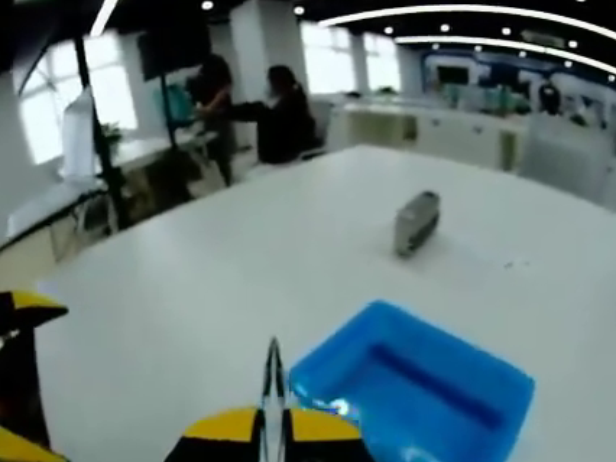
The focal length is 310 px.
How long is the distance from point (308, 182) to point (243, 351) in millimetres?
546

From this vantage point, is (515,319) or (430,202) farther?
(430,202)

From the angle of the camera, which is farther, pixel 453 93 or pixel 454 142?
pixel 453 93

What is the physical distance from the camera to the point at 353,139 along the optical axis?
124.28 inches

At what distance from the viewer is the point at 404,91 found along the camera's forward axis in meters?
5.506

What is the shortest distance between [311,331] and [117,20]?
447.9 centimetres

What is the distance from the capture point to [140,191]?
2.542 meters

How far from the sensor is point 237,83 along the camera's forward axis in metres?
3.733

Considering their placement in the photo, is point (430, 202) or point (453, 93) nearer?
point (430, 202)

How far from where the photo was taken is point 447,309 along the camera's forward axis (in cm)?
33.2

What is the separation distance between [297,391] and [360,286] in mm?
208

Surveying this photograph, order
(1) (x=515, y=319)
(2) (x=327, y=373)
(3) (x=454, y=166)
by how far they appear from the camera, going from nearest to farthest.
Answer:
1. (2) (x=327, y=373)
2. (1) (x=515, y=319)
3. (3) (x=454, y=166)

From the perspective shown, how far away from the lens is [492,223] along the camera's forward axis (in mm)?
522

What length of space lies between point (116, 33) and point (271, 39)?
2077mm

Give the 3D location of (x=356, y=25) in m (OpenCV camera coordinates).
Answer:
(1.009, -3.820, 4.739)

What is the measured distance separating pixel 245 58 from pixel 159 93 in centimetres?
237.2

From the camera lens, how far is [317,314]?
347 mm

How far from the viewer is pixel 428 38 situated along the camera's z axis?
4.661 m

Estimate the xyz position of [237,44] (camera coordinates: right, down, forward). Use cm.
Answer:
(-81.3, -243.3, 336.1)

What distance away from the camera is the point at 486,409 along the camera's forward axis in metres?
0.202

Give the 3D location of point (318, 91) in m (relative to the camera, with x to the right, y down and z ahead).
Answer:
(0.228, -2.297, 4.710)

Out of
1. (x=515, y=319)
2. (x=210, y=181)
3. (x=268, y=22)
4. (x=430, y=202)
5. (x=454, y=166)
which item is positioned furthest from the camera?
(x=268, y=22)

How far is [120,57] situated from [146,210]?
2.416 meters
